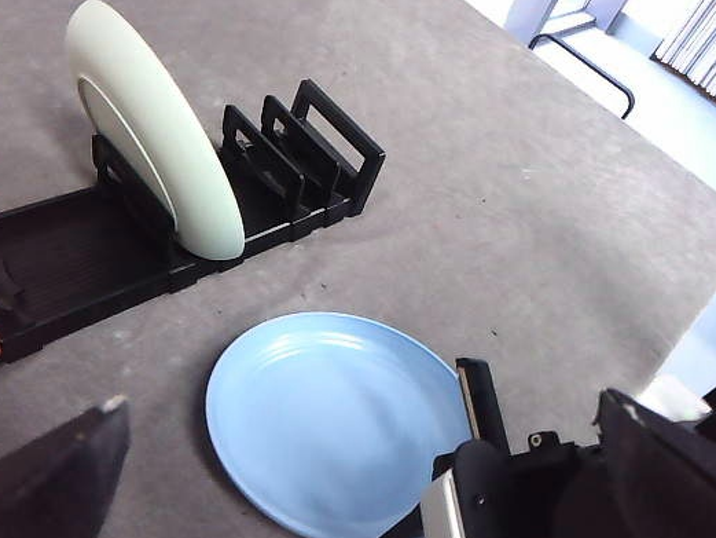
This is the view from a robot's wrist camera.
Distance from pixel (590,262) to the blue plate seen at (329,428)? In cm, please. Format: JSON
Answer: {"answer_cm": 38.3}
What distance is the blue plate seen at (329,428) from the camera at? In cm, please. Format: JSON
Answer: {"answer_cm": 45.6}
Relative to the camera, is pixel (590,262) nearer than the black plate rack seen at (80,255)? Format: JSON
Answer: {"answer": false}
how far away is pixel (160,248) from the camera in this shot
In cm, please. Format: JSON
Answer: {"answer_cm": 49.5}
